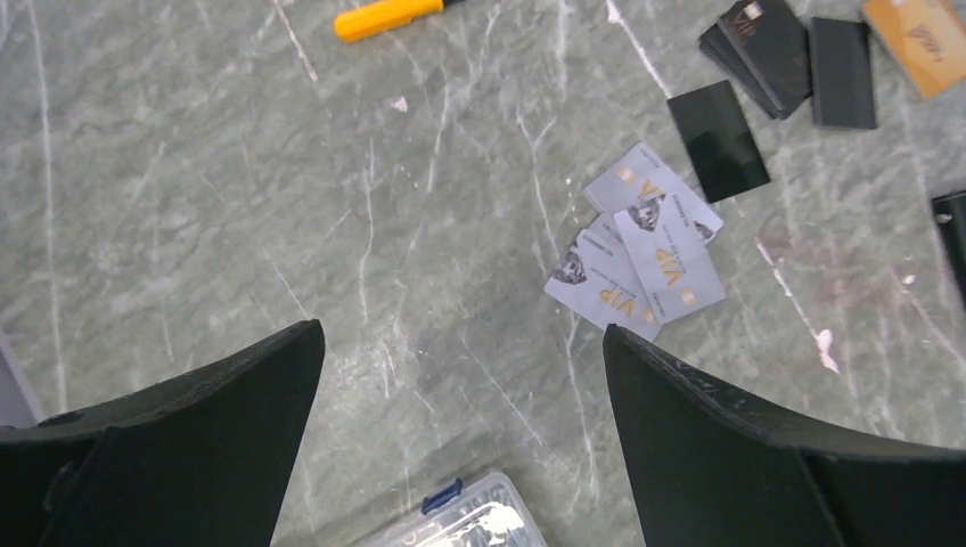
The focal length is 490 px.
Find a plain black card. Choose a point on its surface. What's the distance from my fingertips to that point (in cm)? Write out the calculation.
Where the fingertips would meet: pixel (461, 334), depth ≈ 14.9 cm
Plain black card: pixel (705, 108), depth ≈ 36.9 cm
Ahead = object depth - fingertip depth = 36.9 - 14.9 = 22.0 cm
Right of the fingertips ≈ 17.5 cm
Down from the fingertips ≈ -14.4 cm
Total distance = √(ahead² + right² + down²) = √(22.0² + 17.5² + (-14.4)²) = 31.6 cm
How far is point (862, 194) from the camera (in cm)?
36.6
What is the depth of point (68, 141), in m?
0.36
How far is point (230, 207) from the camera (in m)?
0.35
